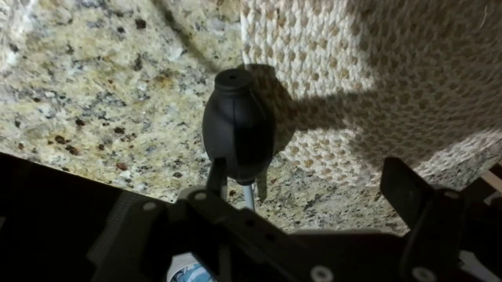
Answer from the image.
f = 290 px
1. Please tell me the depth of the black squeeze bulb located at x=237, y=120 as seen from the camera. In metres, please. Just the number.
0.179
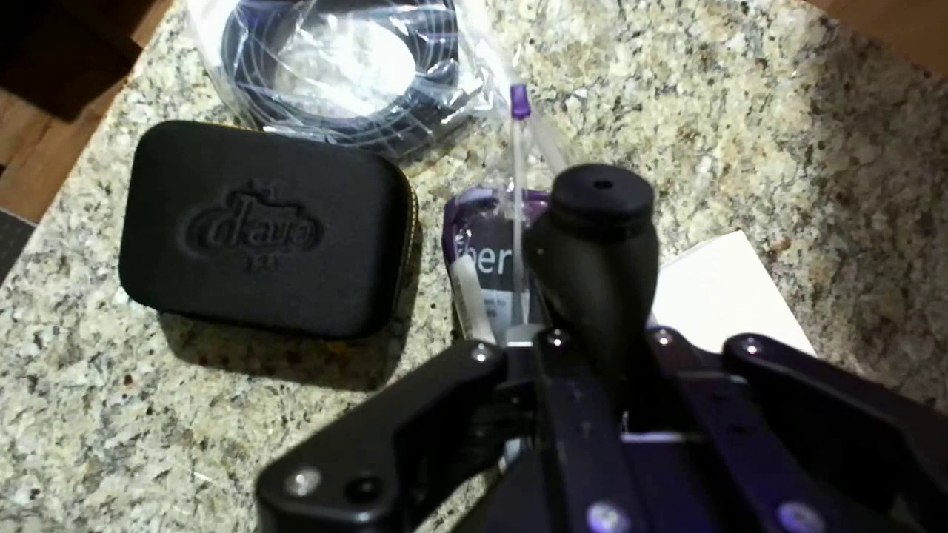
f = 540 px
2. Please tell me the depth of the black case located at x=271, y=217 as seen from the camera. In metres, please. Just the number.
0.257
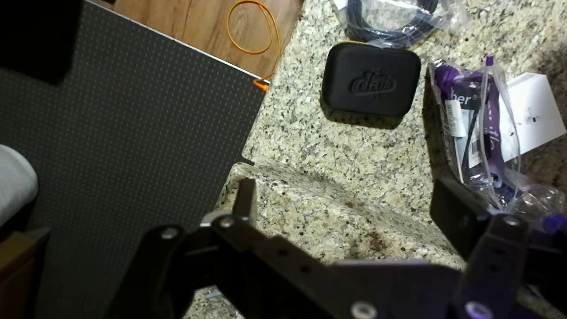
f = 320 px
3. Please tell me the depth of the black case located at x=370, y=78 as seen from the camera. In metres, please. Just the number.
0.464
